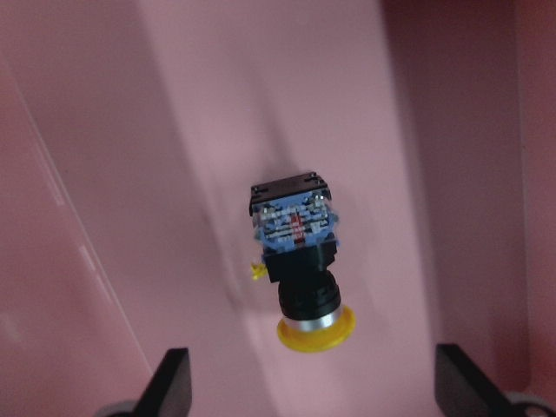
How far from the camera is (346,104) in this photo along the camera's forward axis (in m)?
0.182

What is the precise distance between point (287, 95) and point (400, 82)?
0.169ft

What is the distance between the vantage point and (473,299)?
22.5 cm

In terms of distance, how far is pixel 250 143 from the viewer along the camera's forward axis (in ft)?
0.602

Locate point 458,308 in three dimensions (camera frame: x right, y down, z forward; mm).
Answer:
(101, 56, 226)

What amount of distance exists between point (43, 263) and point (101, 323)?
4.1 centimetres

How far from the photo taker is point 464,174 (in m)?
0.200

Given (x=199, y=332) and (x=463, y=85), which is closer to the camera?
(x=463, y=85)

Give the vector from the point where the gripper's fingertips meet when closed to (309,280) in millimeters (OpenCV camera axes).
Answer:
(1, -27, 17)

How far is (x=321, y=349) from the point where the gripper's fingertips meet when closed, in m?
0.021

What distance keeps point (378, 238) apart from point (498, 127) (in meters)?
0.078

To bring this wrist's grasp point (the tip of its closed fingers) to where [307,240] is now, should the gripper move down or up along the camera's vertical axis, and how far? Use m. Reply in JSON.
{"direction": "up", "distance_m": 0.045}

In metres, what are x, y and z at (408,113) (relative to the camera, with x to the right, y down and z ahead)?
(0.060, -0.045, 0.187)

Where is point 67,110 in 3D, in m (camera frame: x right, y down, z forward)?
(-0.090, -0.042, 0.171)

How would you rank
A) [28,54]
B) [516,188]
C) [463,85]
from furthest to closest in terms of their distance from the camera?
1. [516,188]
2. [463,85]
3. [28,54]

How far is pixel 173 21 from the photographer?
0.538 feet

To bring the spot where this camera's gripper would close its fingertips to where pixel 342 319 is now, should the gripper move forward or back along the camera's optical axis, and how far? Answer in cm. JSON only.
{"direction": "forward", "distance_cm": 2.8}

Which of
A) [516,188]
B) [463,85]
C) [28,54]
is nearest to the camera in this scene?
[28,54]

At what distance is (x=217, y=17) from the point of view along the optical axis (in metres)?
0.165

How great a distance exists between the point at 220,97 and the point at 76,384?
0.562 feet

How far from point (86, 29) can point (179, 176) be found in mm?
70

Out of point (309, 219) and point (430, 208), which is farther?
point (430, 208)

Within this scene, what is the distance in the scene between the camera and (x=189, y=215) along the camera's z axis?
192mm

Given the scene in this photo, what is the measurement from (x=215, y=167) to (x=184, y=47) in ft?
0.172

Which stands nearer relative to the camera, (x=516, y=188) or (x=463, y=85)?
(x=463, y=85)

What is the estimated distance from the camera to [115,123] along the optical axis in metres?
0.175

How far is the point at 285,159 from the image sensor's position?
18.8 centimetres
